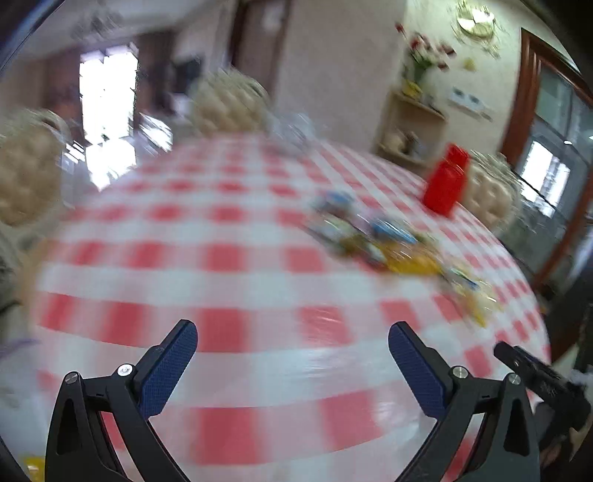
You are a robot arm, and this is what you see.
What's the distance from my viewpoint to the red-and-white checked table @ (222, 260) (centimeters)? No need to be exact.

The red-and-white checked table @ (222, 260) appears at a camera distance of 29 cm.

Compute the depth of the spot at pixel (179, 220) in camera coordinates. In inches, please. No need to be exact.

The depth of the spot at pixel (179, 220) is 13 in.

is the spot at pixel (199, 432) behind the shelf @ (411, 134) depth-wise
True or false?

False.

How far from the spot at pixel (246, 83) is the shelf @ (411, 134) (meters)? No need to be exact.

The distance separating the shelf @ (411, 134) and the spot at pixel (246, 83) is roughly 1.07 m.

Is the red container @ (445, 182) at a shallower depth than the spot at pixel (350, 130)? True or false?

True.

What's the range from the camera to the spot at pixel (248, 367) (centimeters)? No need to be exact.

The spot at pixel (248, 367) sits 19 cm from the camera.

